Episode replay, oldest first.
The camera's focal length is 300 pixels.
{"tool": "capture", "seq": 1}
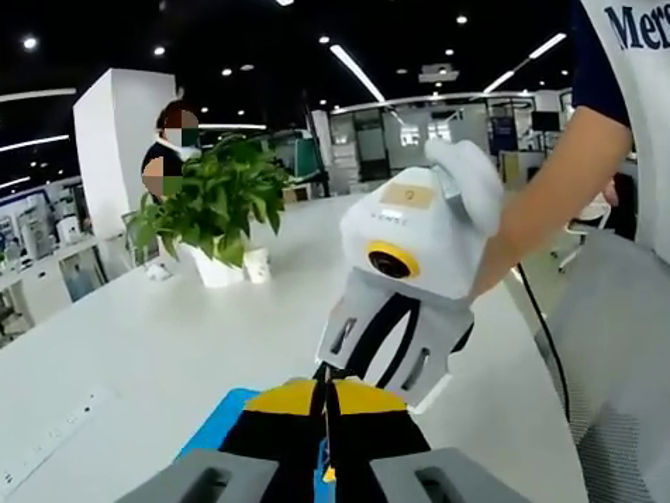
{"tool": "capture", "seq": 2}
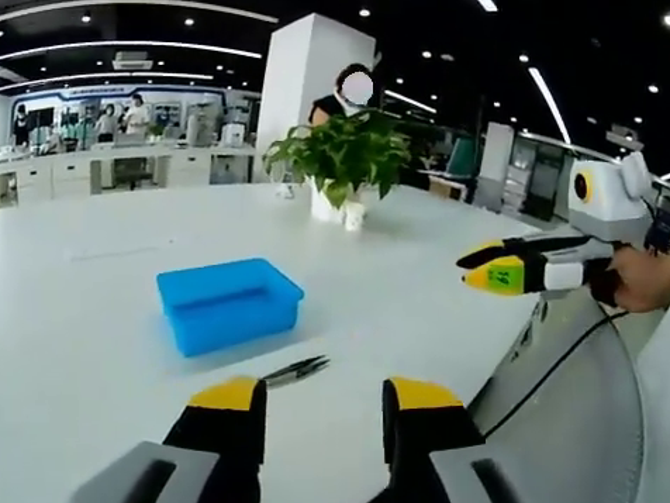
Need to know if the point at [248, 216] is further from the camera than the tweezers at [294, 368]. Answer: yes
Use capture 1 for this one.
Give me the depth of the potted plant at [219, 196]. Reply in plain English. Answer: The depth is 54.1 centimetres.
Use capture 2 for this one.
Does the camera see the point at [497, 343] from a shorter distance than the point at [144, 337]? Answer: no
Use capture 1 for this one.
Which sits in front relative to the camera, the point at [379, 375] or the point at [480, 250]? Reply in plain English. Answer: Looks like the point at [480, 250].
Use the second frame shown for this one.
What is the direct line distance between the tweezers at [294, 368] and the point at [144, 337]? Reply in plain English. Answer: It comes to 18.9 centimetres.
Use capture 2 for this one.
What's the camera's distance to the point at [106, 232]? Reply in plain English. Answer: That's 54.9 centimetres.
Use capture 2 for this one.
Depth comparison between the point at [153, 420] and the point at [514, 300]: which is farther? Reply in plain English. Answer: The point at [514, 300] is farther.
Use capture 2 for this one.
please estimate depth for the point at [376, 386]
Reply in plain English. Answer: 30.0 centimetres.
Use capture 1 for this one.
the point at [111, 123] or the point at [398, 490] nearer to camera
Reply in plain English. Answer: The point at [398, 490].
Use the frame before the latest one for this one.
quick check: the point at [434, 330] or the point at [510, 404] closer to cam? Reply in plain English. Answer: I'd say the point at [434, 330].
